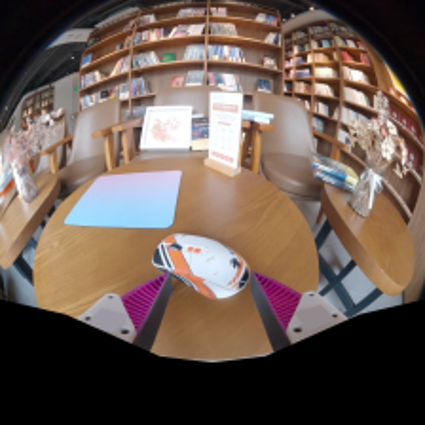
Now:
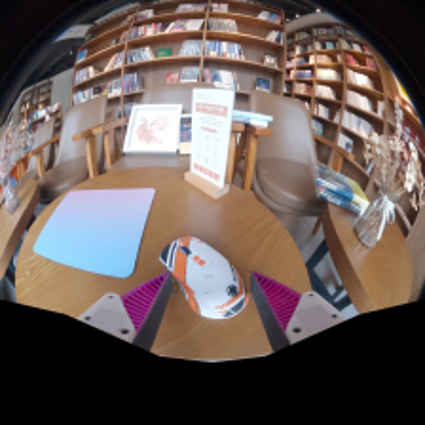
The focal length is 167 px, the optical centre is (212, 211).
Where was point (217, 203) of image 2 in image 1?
[232, 180]
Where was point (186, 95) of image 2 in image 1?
[197, 97]
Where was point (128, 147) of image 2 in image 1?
[144, 144]
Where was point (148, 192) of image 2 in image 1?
[176, 174]
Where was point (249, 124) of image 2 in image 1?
[254, 121]
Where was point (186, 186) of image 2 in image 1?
[206, 169]
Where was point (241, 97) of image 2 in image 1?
[246, 98]
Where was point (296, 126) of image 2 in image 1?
[296, 122]
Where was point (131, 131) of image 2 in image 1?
[146, 131]
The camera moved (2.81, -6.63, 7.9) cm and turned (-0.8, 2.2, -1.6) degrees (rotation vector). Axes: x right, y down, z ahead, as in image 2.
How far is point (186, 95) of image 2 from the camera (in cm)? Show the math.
Match in image 1: (197, 97)
Lens distortion: too large to triangulate
Estimated depth ≈ 75.7 cm
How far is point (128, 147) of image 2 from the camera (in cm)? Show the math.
Match in image 1: (144, 144)
Lens distortion: too large to triangulate
Estimated depth ≈ 73.2 cm
